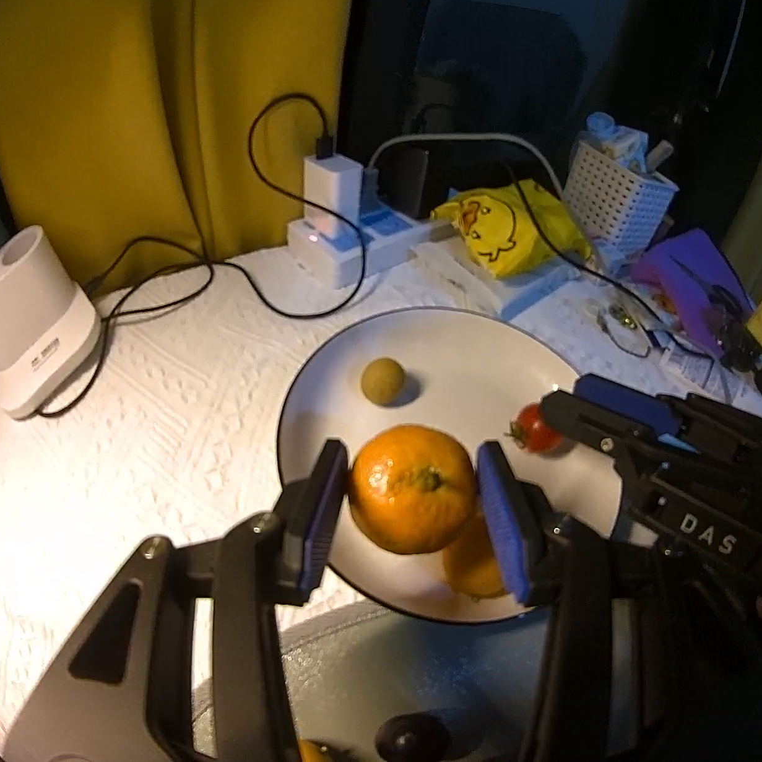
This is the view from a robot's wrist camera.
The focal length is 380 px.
Width across the small dull yellow-brown round fruit at (382, 380), please. [centimeters] Just the number.
Answer:
2.3
For this image, determine the depth of the red cherry tomato. [centimeters] Just the number.
Answer:
19.0
